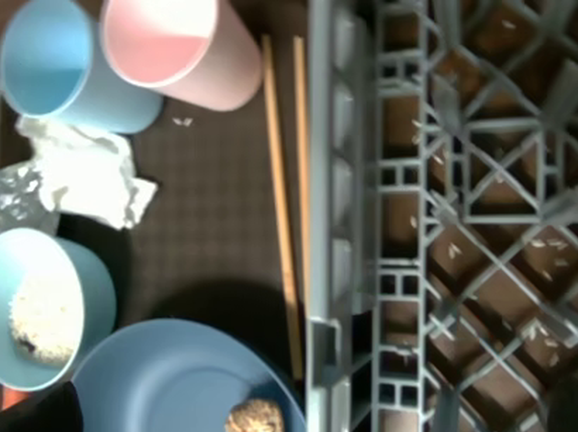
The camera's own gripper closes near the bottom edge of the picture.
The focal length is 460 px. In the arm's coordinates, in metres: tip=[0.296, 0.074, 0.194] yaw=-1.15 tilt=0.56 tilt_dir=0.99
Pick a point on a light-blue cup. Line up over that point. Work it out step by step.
Light-blue cup: pixel (59, 82)
Spot straight below the gripper: (420, 320)
Gap right in the picture ≈ -0.237 m
Gap up in the picture ≈ 0.158 m
Picture right, in the arm's axes = (cos(yaw), sin(yaw)) = (cos(-1.15), sin(-1.15)) = (0.408, -0.913)
Picture up, in the arm's axes = (-sin(yaw), cos(yaw)) = (0.913, 0.408)
Move = gap right × picture right + gap up × picture up = -0.237 × (0.408, -0.913) + 0.158 × (0.913, 0.408) = (0.048, 0.281) m
New position = tip + move = (0.296, 0.074) + (0.048, 0.281) = (0.344, 0.355) m
Length of the move = √(0.048² + 0.281²) = 0.285 m
Lined up before the move (within 0.02 m)? 0.285 ≥ 0.02, so no
